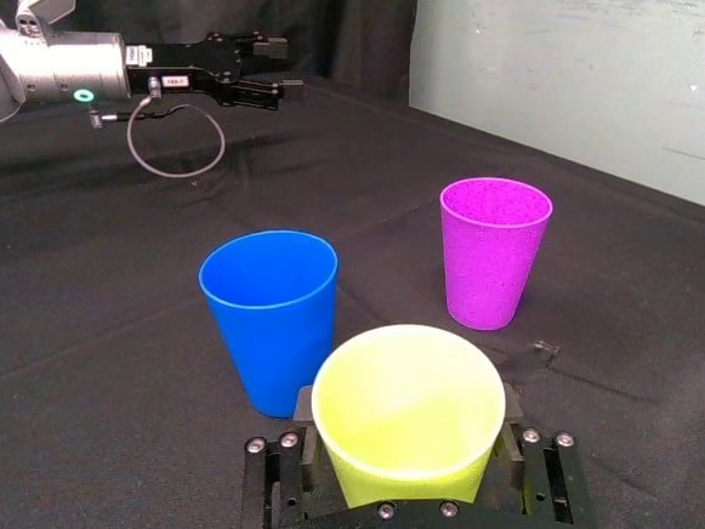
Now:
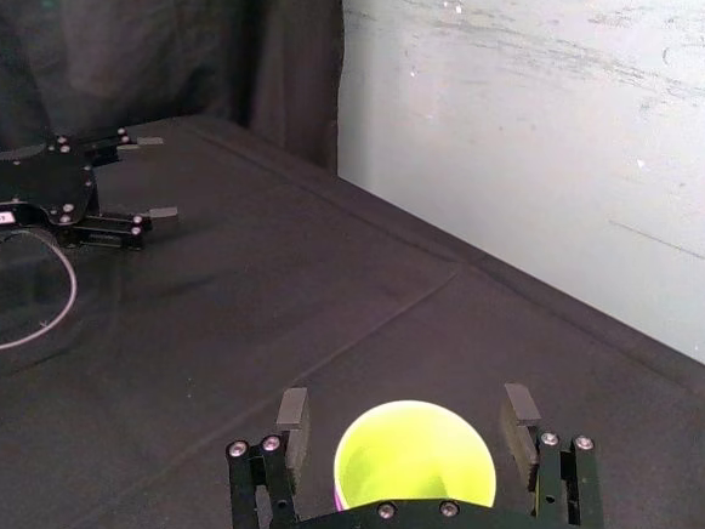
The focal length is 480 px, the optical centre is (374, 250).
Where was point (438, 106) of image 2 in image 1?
[502, 58]
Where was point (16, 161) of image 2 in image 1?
[187, 45]
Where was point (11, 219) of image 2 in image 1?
[186, 82]
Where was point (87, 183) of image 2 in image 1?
[238, 61]
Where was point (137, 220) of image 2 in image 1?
[275, 85]
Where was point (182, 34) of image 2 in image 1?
out of view
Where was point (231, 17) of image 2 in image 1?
out of view
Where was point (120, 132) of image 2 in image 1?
[255, 34]
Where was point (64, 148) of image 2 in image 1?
[219, 39]
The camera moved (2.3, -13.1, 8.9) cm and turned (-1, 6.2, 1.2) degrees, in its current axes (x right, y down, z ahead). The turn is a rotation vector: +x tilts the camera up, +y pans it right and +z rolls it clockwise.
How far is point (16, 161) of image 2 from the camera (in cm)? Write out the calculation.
Match in image 1: (187, 45)
Lens distortion: small
With the camera's turn undone = (187, 45) rotated by (1, -6.2, -1.2) degrees = (118, 29)
Disparity in y = 29 - 161 = -132 px
Pixels from centre = 29 - 250 = -221 px
Depth = (focal length * move down - pixels from centre * move ahead) / disparity = (480 * (-13.1) - (-221) * 8.9) / (-132) = (-6288 - (-1966.9)) / (-132) = -4321.1 / (-132) = 32.7 cm
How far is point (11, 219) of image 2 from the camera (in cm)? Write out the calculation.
Match in image 1: (186, 82)
Lens distortion: small
With the camera's turn undone = (186, 82) rotated by (1, -6.2, -1.2) degrees = (118, 68)
Disparity in y = 68 - 219 = -151 px
Pixels from centre = 68 - 250 = -182 px
Depth = (focal length * move down - pixels from centre * move ahead) / disparity = (480 * (-13.1) - (-182) * 8.9) / (-151) = (-6288 - (-1619.8)) / (-151) = -4668.2 / (-151) = 30.9 cm
